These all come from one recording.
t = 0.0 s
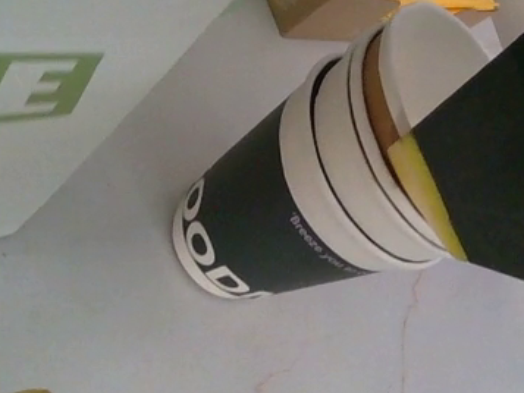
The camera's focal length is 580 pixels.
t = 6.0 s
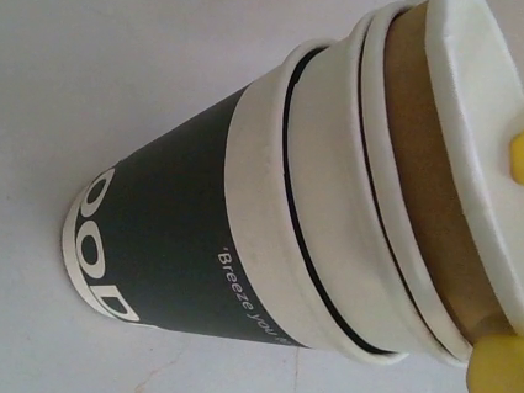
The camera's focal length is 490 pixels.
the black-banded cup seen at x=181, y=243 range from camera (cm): 11.8
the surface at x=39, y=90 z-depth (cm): 18.0
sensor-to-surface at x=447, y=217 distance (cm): 8.5
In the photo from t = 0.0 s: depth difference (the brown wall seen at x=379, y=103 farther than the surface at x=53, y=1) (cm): 6.1
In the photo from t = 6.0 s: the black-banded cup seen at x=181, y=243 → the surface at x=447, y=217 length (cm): 6.1
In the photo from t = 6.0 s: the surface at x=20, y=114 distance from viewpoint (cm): 17.2
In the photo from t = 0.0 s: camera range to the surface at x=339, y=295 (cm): 32.9
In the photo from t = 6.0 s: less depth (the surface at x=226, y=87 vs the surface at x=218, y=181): surface at x=218, y=181
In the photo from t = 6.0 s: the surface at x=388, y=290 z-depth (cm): 9.1
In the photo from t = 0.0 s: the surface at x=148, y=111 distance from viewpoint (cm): 29.4
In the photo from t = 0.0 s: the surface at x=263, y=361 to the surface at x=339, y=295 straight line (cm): 6.7
